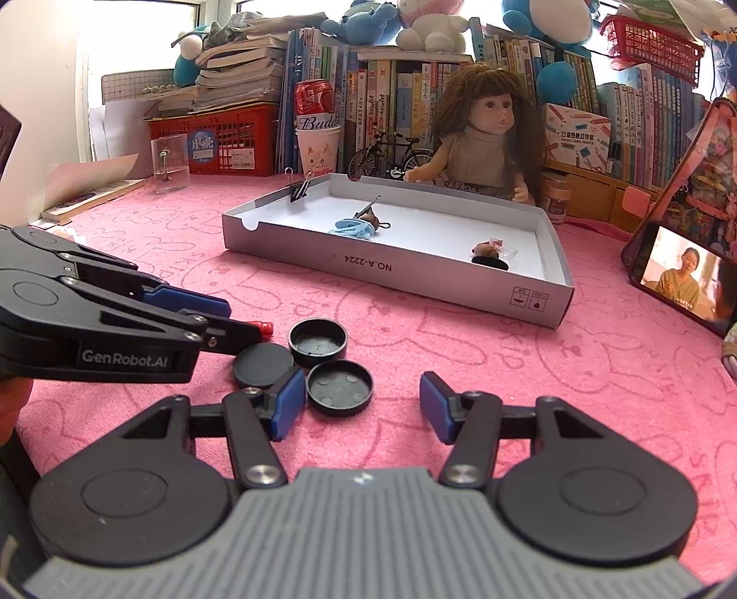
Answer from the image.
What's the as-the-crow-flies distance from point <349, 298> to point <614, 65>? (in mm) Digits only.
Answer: 688
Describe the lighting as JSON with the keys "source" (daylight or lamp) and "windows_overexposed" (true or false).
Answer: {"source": "daylight", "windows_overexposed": true}
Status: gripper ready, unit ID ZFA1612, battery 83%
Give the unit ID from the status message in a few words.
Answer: Unit ID ZFA1612
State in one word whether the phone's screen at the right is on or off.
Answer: On
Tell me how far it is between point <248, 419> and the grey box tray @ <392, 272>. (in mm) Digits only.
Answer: 188
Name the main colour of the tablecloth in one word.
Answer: Pink
